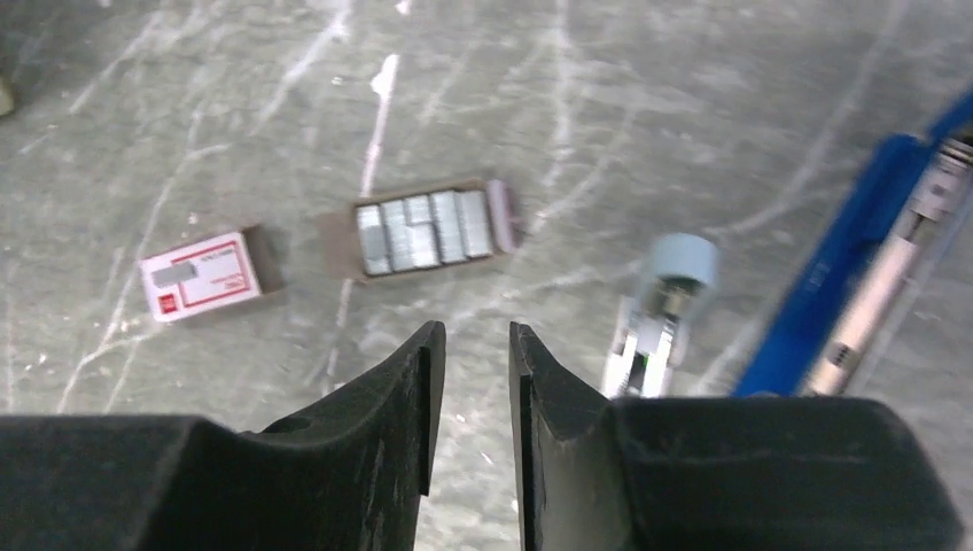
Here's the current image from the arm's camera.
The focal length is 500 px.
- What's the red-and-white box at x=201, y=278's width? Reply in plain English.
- The red-and-white box at x=201, y=278 is roughly 1.4 in across.
